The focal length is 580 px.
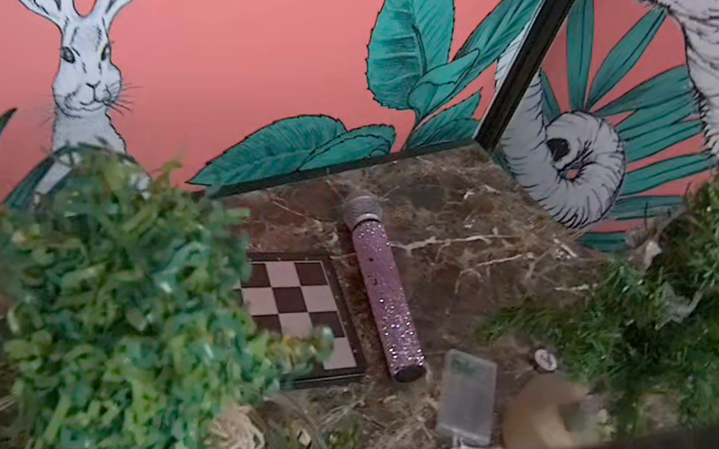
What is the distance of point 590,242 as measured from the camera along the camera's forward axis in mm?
941

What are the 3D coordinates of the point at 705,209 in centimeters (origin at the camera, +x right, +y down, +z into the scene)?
(21.5, -0.8, 37.3)

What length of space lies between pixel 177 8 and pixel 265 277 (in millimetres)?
264

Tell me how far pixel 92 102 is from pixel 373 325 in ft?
1.19

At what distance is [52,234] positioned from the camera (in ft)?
0.33

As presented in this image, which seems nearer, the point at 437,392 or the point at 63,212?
the point at 63,212

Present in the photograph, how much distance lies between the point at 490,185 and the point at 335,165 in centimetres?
24.3

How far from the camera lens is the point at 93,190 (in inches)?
3.97

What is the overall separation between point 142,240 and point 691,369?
0.43 meters

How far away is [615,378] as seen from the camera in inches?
18.34

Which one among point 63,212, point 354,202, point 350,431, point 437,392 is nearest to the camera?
point 63,212

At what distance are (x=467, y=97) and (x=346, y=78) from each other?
0.27 metres

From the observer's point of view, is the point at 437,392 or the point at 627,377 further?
the point at 437,392

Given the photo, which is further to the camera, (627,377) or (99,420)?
(627,377)

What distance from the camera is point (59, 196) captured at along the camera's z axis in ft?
0.34

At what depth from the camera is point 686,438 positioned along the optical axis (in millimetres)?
80

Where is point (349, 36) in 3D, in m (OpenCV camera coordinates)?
(-0.015, -0.217, 0.727)

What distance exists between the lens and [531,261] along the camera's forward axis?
803 millimetres

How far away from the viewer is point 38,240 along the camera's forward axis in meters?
0.10

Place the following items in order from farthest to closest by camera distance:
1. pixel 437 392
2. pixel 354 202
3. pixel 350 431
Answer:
pixel 354 202 > pixel 437 392 > pixel 350 431

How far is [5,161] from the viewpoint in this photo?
554 mm

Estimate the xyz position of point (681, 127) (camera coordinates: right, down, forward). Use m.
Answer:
(0.430, -0.121, 0.804)

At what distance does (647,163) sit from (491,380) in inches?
17.47
